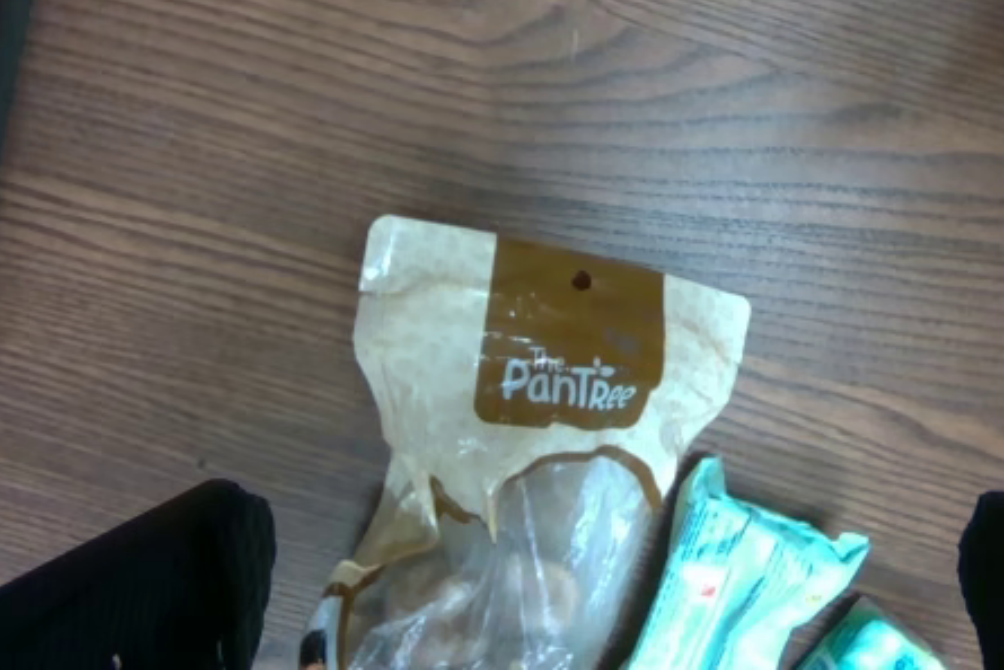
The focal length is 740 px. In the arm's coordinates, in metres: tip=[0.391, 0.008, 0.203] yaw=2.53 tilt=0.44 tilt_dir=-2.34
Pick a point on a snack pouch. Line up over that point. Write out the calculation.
Snack pouch: at (549, 357)
Where the gripper would land: (572, 355)
Gap right in the picture ~ -0.008 m
Gap up in the picture ~ -0.001 m
Picture right, in the arm's axes = (cos(yaw), sin(yaw)) = (cos(2.53), sin(2.53)) = (-0.819, 0.574)
Picture up, in the arm's axes = (-sin(yaw), cos(yaw)) = (-0.574, -0.819)
Move = gap right * picture right + gap up * picture up = -0.008 * (-0.819, 0.574) + (-0.001) * (-0.574, -0.819) = (0.007, -0.004) m
New position = tip + move = (0.391, 0.008) + (0.007, -0.004) = (0.398, 0.004) m
Distance to move = sqrt(0.007**2 + (-0.004)**2) = 0.008 m
Already lined up (within 0.02 m)? 0.008 < 0.02, so yes
